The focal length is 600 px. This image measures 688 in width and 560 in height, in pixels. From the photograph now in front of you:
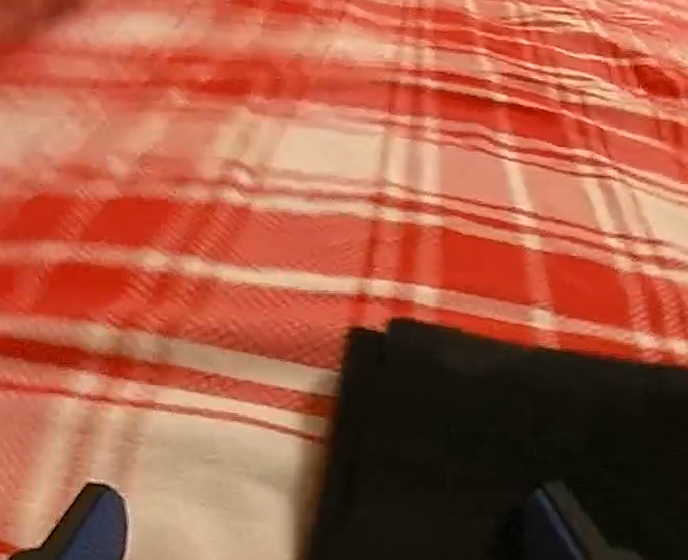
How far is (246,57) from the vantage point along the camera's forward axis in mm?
328

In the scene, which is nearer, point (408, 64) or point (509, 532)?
point (509, 532)

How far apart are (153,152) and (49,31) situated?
226mm

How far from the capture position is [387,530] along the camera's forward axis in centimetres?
11.6

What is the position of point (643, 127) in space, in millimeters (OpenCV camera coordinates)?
(182, -96, 320)

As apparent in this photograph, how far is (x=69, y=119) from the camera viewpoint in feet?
0.844

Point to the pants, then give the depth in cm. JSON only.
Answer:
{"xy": [629, 477], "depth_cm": 12.5}

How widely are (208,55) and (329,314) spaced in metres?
0.225

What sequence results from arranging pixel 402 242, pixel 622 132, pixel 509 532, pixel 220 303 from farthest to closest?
pixel 622 132 > pixel 402 242 > pixel 220 303 > pixel 509 532

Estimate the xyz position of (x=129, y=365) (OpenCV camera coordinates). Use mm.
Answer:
(-58, 22, 152)

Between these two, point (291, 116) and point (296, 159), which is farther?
point (291, 116)

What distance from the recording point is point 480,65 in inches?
13.99

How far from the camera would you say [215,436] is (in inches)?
5.45

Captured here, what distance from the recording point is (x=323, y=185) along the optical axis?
22.5 cm

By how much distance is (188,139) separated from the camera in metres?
0.245

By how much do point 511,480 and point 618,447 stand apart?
3.1 cm

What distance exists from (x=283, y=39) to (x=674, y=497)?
0.337m

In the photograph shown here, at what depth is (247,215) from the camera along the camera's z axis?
20.7 cm
